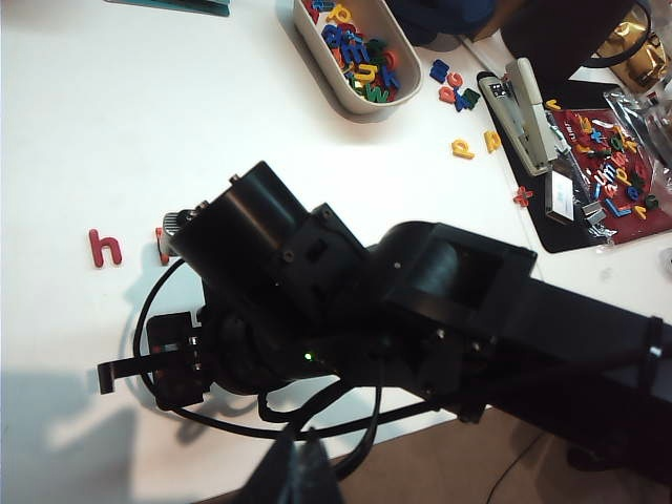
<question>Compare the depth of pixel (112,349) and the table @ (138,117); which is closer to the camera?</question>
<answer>pixel (112,349)</answer>
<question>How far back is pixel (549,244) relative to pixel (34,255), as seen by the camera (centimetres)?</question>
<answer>26.5 centimeters</answer>
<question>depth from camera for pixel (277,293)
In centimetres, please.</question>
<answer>21.6 centimeters</answer>
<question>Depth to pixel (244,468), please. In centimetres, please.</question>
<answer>38.6 centimeters</answer>
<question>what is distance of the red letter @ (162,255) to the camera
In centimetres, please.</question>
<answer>41.5 centimeters</answer>
